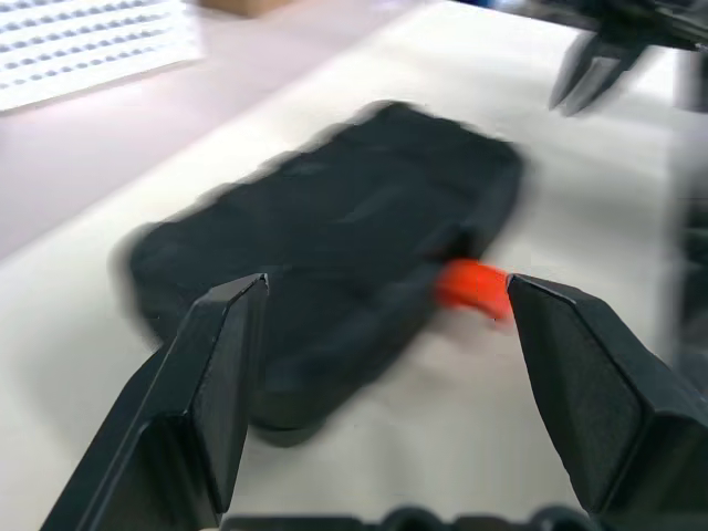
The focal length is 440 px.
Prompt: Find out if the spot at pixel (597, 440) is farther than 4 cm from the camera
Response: yes

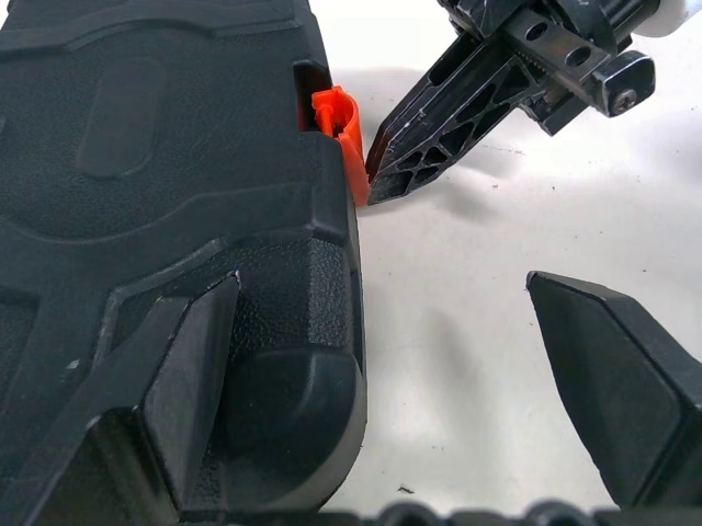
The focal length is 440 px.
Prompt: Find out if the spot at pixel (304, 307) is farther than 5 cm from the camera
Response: yes

